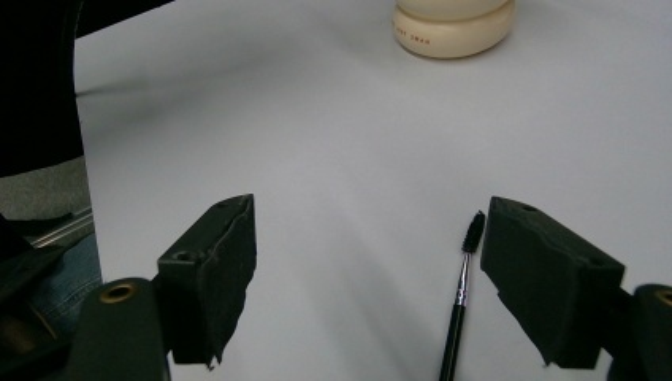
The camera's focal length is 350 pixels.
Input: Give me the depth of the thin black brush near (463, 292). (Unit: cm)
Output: That's 16.7 centimeters.
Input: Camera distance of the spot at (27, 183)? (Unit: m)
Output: It's 1.289 meters away.
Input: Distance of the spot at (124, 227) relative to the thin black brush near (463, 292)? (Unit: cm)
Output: Around 22.3 centimeters, point to point.
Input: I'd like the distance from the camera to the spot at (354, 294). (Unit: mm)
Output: Depth: 179 millimeters.
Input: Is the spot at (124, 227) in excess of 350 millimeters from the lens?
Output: No
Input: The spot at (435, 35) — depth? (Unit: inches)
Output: Approximately 10.4 inches.
